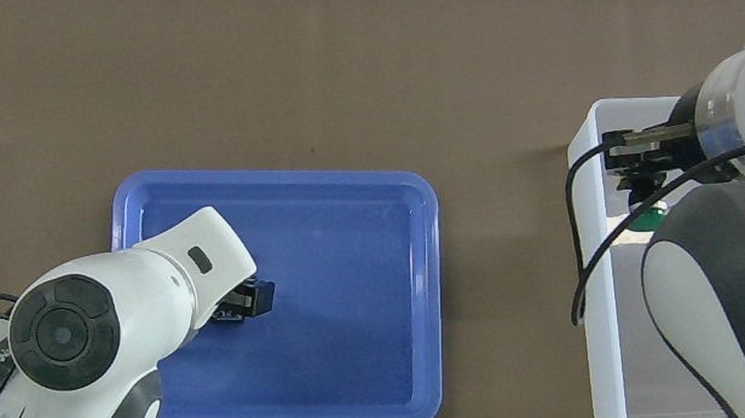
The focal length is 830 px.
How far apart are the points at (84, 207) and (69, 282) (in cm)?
39.7
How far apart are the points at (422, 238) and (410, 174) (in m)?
0.072
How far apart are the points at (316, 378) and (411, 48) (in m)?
0.383
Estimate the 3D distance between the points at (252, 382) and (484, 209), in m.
0.310
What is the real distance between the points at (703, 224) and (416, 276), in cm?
47.7
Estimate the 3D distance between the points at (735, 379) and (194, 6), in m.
0.726
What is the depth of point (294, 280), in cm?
88.5
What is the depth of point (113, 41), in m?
0.922
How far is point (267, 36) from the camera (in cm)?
92.5
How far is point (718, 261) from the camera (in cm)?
39.1
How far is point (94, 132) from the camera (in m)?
0.900
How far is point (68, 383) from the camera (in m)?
0.513
